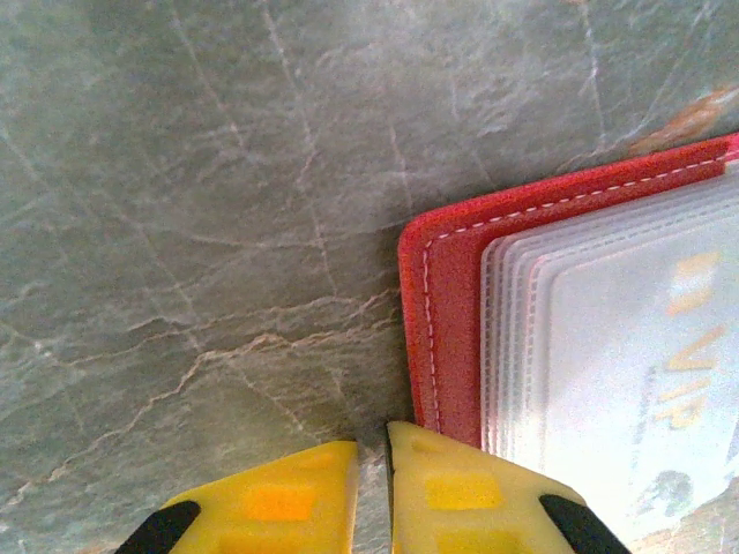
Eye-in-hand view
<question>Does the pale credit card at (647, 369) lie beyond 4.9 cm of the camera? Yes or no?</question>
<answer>Yes</answer>
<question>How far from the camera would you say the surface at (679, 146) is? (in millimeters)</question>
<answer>78 mm, roughly.</answer>
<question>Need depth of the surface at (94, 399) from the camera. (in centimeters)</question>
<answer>I'd estimate 7.1 cm.</answer>
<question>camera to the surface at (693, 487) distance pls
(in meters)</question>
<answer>It's 0.120 m away.</answer>
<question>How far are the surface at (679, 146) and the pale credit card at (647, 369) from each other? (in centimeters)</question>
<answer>Around 4.1 cm.</answer>
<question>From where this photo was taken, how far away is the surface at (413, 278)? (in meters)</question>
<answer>Maybe 0.073 m.</answer>
